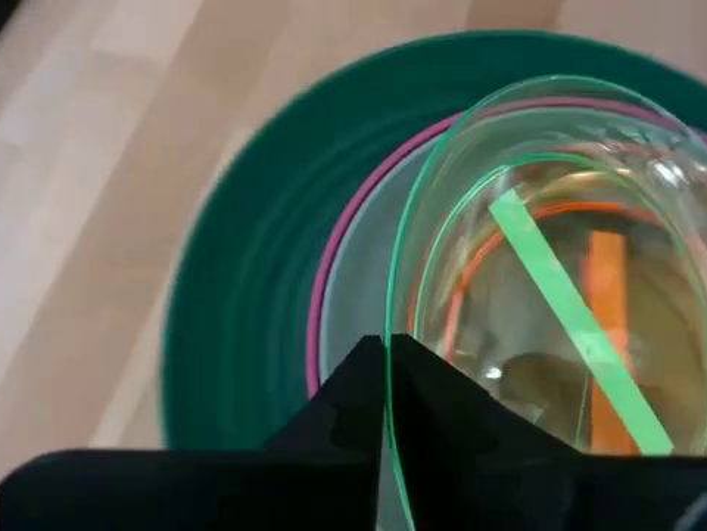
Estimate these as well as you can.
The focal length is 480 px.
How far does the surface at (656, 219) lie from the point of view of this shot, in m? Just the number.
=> 0.167
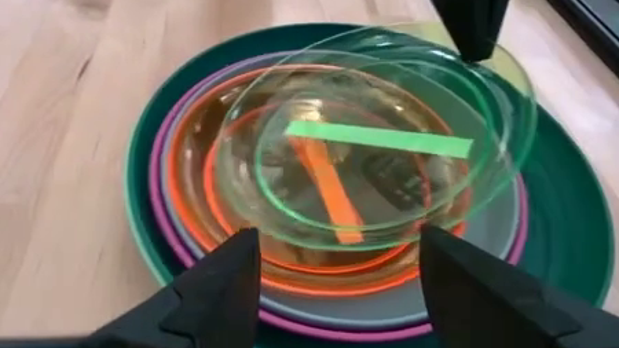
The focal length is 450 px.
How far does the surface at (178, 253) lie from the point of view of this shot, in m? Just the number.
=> 0.188
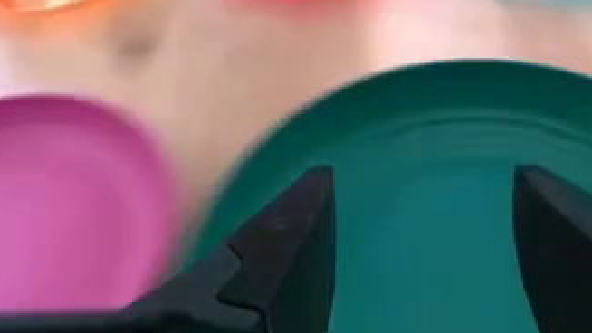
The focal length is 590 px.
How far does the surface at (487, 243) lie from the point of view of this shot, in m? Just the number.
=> 0.260
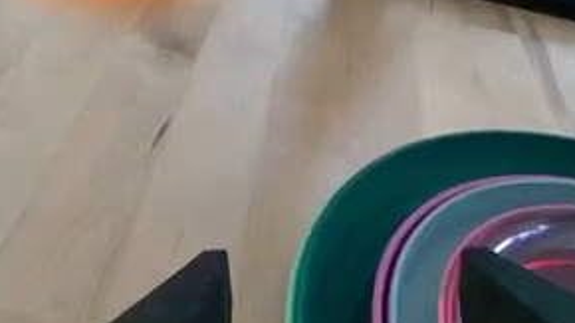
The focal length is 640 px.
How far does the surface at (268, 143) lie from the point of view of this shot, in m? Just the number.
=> 0.340
